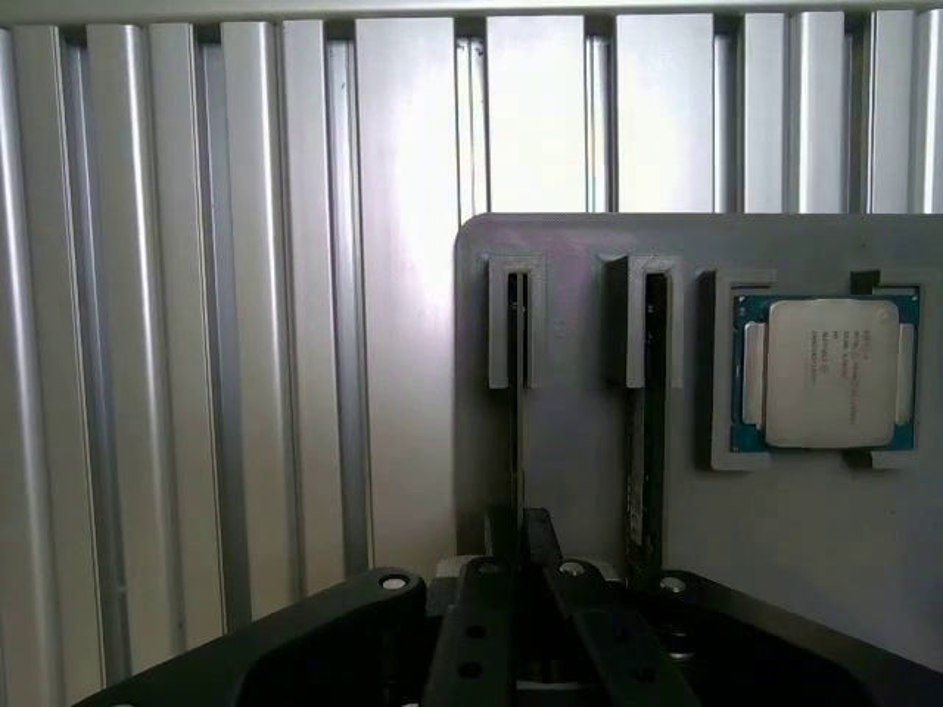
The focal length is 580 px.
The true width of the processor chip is 3.8 centimeters.
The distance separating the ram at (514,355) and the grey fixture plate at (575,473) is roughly 4.6 centimeters.
